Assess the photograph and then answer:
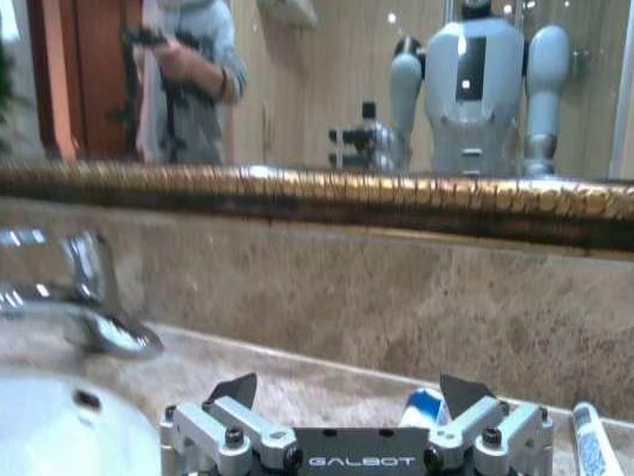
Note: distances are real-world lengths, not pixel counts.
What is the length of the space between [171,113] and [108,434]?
3.086ft

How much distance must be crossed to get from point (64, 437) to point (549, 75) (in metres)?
0.938

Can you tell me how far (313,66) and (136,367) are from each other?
168.3 centimetres

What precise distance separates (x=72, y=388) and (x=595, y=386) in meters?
0.552

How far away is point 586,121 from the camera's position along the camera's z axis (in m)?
1.370

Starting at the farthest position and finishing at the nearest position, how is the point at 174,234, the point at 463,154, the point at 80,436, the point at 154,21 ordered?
the point at 154,21 → the point at 463,154 → the point at 174,234 → the point at 80,436

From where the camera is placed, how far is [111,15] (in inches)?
63.99

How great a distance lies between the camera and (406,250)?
414 mm

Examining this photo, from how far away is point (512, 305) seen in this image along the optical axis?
0.377 m

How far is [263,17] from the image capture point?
5.765ft

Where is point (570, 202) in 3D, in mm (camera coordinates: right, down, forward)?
(234, -24, 345)

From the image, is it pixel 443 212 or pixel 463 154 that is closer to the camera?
pixel 443 212

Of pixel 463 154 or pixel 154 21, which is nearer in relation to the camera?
pixel 463 154

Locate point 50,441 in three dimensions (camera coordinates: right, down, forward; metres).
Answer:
(-0.257, 0.147, 0.369)

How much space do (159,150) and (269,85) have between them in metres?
0.696

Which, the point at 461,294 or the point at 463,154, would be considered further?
the point at 463,154

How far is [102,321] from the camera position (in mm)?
475

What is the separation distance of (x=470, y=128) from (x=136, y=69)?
95.4 centimetres

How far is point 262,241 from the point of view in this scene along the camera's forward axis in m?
0.471

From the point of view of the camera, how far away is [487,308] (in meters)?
0.388

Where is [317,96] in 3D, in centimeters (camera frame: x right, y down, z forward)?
(0.1, -51.7, 190.1)

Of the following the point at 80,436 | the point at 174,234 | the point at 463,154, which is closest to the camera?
the point at 80,436

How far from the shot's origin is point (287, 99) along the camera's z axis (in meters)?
1.835
